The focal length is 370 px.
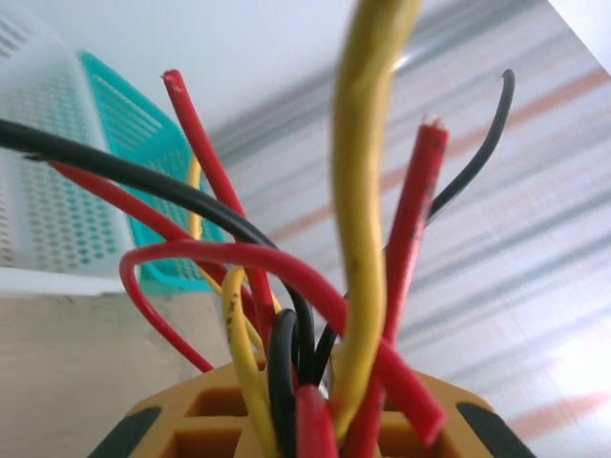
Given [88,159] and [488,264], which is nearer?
[88,159]

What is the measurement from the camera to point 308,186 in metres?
0.853

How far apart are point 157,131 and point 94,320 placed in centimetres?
37.2

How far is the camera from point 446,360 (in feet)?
2.314

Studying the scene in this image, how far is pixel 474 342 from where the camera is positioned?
702 millimetres

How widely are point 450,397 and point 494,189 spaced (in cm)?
78.4

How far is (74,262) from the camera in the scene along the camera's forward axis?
1.193ft

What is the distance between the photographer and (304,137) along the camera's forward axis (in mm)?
884

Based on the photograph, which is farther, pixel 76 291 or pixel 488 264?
pixel 488 264

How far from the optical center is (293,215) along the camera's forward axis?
33.30 inches

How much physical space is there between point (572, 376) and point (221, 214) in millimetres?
813

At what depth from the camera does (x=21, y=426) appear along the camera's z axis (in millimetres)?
309

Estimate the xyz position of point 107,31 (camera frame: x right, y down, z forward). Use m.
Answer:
(-0.318, -0.318, 0.602)

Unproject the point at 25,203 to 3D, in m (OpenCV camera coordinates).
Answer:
(-0.290, -0.024, 0.386)

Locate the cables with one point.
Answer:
[363,191]

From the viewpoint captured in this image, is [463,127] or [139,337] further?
[463,127]

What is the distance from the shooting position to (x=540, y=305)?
0.690 metres

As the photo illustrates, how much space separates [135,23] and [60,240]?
422mm
